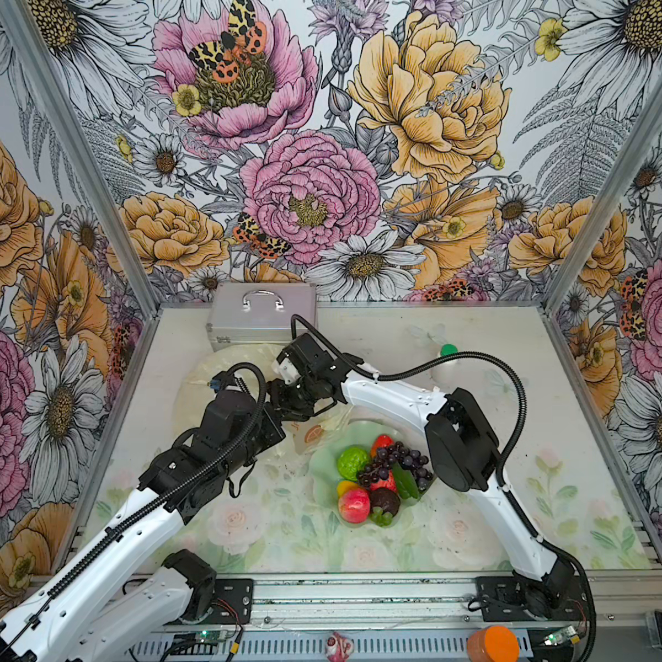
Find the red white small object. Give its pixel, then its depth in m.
(338, 649), 0.668 m
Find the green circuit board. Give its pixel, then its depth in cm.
(569, 634), 72.0 cm
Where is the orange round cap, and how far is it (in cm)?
(497, 643), 62.5 cm
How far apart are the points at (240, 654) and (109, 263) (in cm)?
91.0
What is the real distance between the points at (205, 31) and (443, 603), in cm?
114.1
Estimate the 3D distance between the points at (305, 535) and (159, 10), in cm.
101.5
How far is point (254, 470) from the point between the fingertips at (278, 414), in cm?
14.0
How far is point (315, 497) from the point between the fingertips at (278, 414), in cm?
19.5
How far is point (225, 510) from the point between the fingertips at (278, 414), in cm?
25.4
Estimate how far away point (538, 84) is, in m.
0.849
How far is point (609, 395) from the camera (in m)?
1.027
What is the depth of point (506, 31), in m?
0.779
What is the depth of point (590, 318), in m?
1.115
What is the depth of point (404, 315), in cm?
122.3
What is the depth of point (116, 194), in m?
1.020
